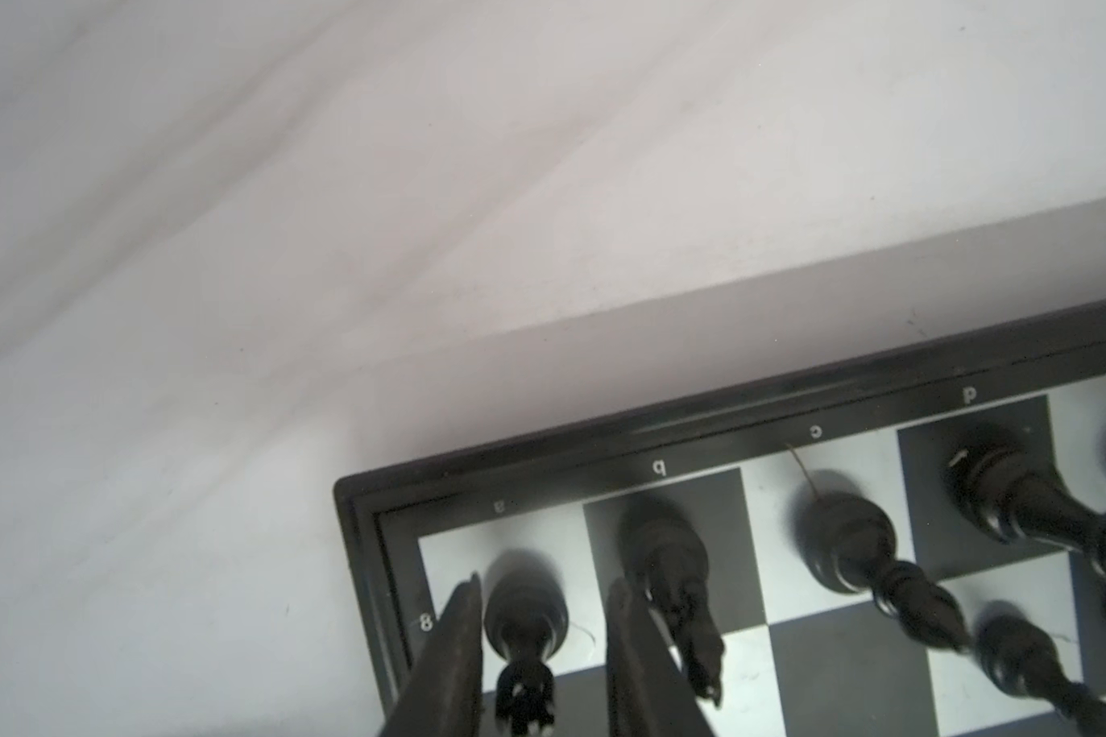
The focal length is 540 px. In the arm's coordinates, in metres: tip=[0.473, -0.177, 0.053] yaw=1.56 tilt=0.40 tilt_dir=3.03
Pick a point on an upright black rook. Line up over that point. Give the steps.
Upright black rook: pixel (527, 618)
Where the gripper would land: (537, 548)
Error right in the image ~ -0.003 m
Error up in the image ~ -0.009 m
Image right, in the arm's axes = (cos(yaw), sin(yaw)) = (cos(1.56), sin(1.56)) = (0.011, 1.000)
Image up, in the arm's axes = (-sin(yaw), cos(yaw)) = (-1.000, 0.011)
Move = error right * image right + error up * image up = -0.003 * (0.011, 1.000) + (-0.009) * (-1.000, 0.011) = (0.009, -0.003) m
New position = tip + move = (0.473, -0.177) + (0.009, -0.003) = (0.482, -0.180) m
Distance to move = sqrt(0.009**2 + (-0.003)**2) = 0.009 m
Lined up to begin with (within 0.02 m)? 0.009 < 0.02, so yes
